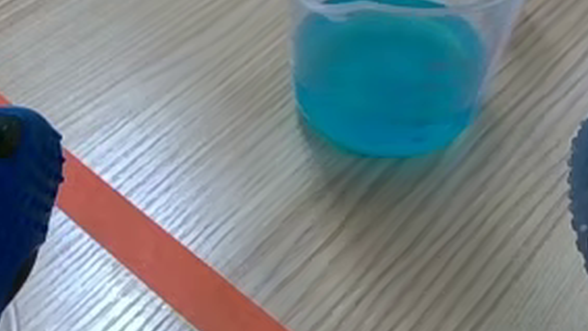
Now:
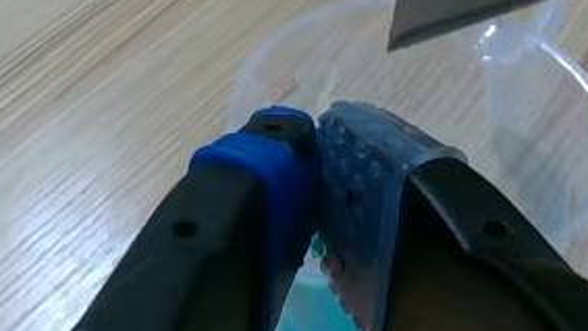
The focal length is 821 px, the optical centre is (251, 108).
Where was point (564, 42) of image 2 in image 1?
out of view
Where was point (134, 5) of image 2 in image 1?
out of view
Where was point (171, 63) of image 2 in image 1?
out of view
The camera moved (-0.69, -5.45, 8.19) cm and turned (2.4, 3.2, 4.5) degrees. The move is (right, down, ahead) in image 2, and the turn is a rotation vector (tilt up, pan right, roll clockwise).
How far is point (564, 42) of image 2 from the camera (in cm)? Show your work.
In image 1: out of view, so can't triangulate
Depth ~ 34.4 cm
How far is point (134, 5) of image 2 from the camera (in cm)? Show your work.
In image 1: out of view, so can't triangulate
Depth ~ 37.0 cm
